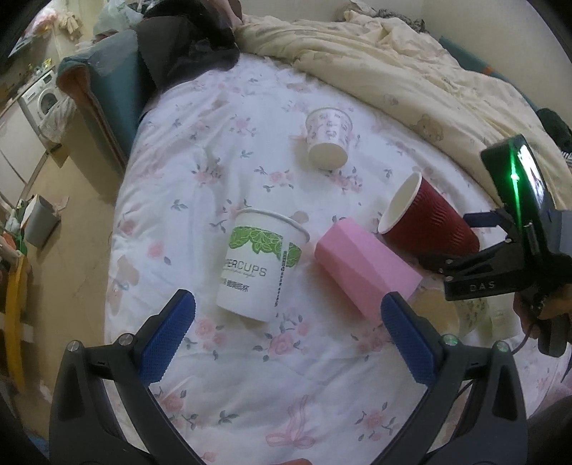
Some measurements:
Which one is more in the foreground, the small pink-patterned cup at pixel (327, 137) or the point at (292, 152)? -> small pink-patterned cup at pixel (327, 137)
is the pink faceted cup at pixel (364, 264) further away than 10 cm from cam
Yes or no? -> Yes
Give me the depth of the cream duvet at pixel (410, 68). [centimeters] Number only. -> 45.5
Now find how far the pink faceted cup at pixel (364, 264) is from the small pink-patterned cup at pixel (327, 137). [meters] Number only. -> 0.164
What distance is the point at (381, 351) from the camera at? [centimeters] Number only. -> 18.4
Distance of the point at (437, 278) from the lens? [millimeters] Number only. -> 222
